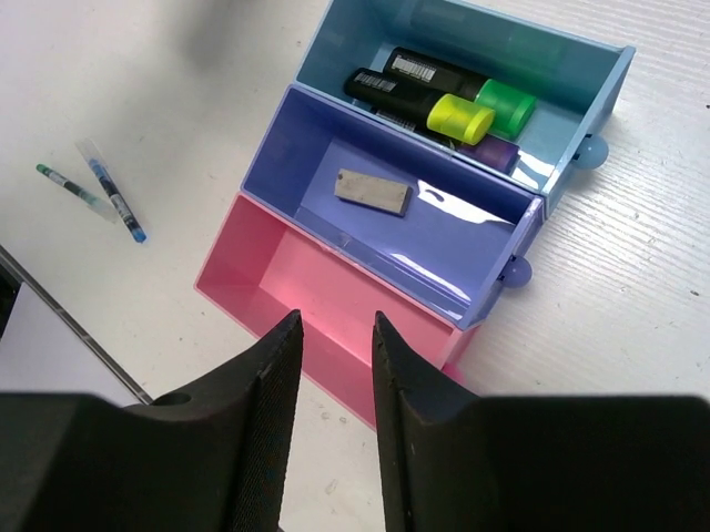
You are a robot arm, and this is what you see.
hand lateral shift for the pink tray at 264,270: Left by 6.7 centimetres
the blue pen at 87,149 L/R of the fingertips: Left
the greyish eraser fingertip range: 16.8 centimetres
depth at the pink tray: 34.7 centimetres
